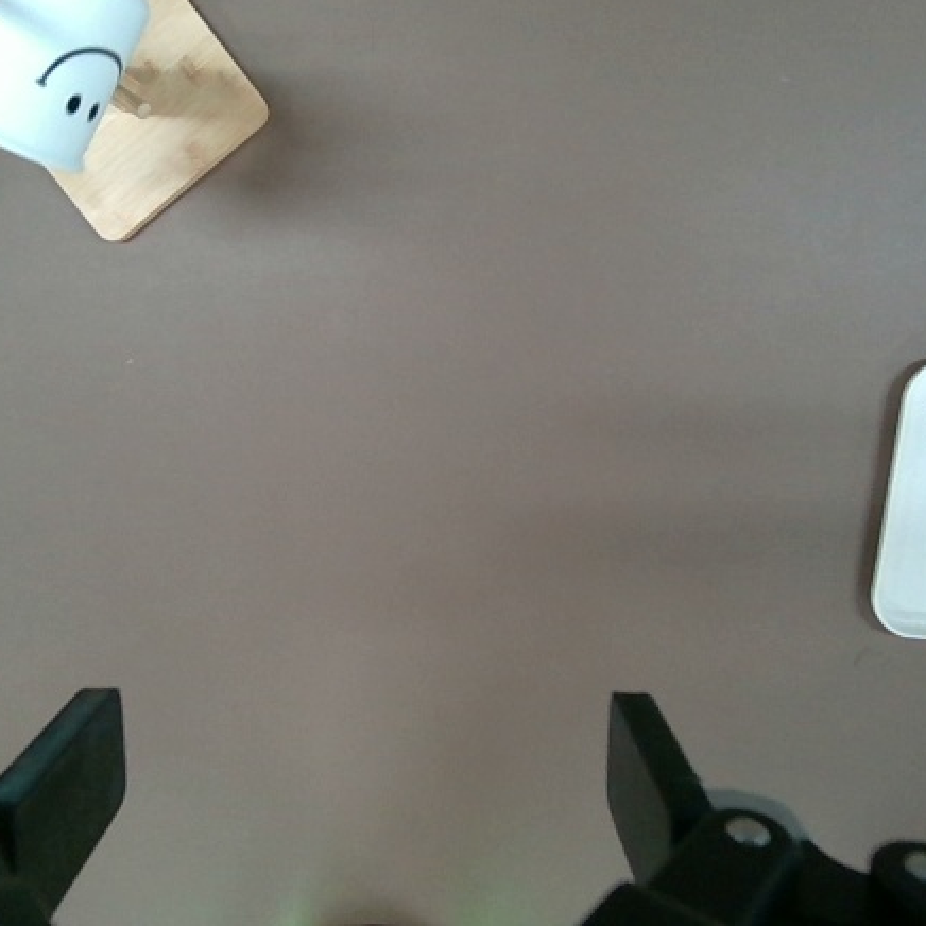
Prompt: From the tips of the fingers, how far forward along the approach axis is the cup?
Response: about 19.9 centimetres

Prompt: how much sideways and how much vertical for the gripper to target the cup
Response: left: 15.6 centimetres; up: 19.5 centimetres

